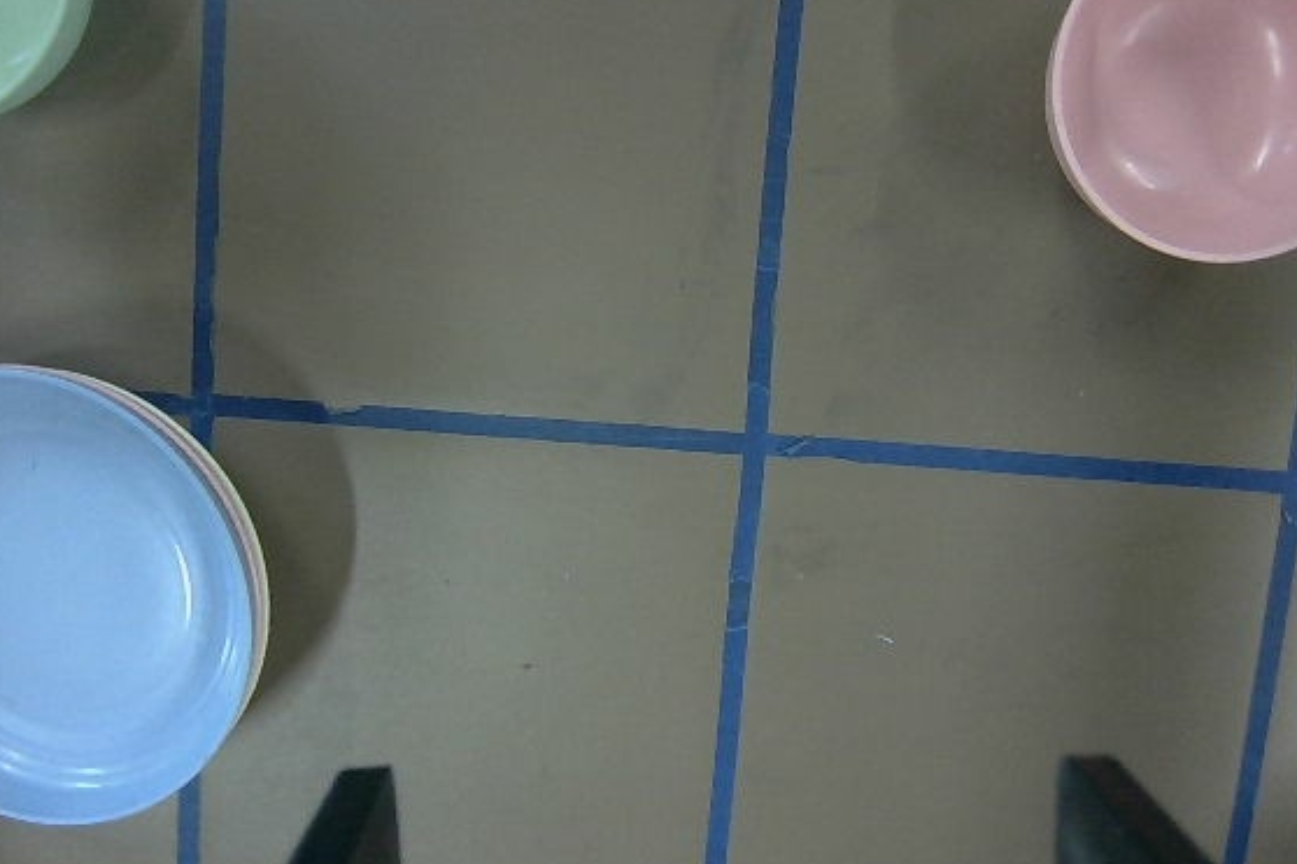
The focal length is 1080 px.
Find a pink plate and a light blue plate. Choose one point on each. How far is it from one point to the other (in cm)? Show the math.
Pink plate: at (1212, 98), depth ~ 44.5 cm
Light blue plate: at (73, 606), depth ~ 48.6 cm
Gap in the image plane ~ 54.0 cm
Depth gap = 48.6 - 44.5 = 4.1 cm
Total distance = sqrt(gap in the image plane**2 + depth gap**2) = sqrt(54.0**2 + 4.1**2) = 54.2 cm
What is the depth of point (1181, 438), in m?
0.47
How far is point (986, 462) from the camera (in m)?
0.47
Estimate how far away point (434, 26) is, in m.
0.46
